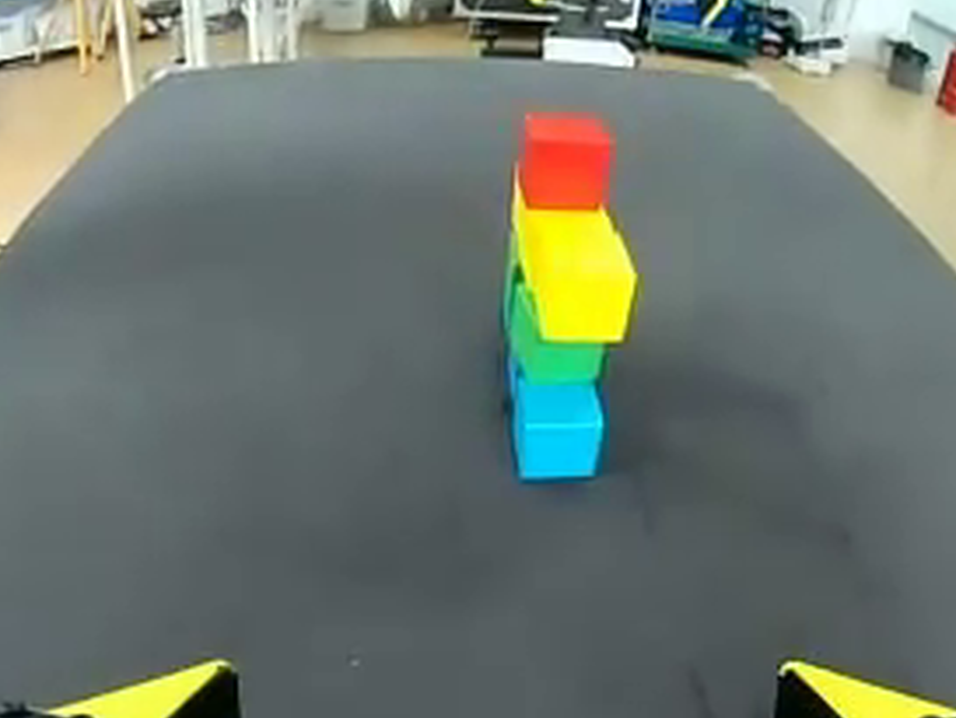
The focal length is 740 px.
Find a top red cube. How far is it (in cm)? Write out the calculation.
Pixel: (569, 145)
Edges: (520, 161), (611, 161)
Size in the image = 611 - 520 = 91 px
Physical size: about 3.5 cm
Distance from the camera = focal length * physical size / size in the image = 740 * 3.5 / 91 = 28.5 cm
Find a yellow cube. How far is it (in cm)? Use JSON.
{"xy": [576, 264], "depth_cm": 25.2}
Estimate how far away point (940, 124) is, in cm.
348.3
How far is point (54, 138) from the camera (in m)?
2.40
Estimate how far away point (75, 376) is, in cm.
31.7
